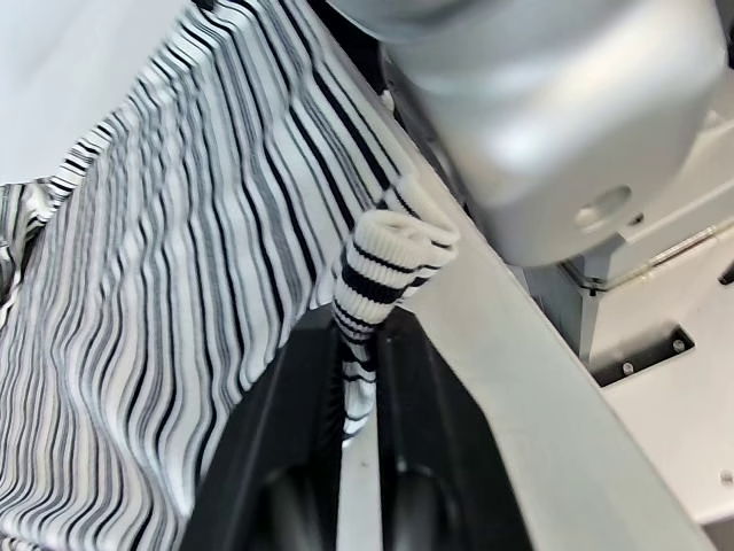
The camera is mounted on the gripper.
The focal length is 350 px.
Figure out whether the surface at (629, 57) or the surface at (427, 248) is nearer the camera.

the surface at (427, 248)

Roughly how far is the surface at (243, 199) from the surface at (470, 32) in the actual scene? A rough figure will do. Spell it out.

one hundred thirteen millimetres

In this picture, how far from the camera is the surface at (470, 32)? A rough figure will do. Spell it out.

ninety-three millimetres

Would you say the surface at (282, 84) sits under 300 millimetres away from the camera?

yes

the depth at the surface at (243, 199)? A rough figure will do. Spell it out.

one hundred sixty-two millimetres

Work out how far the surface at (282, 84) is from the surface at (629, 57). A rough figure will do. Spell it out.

one hundred fifty-three millimetres

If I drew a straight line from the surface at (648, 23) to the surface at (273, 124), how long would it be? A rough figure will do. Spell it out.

one hundred forty-seven millimetres

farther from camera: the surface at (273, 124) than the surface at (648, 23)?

yes

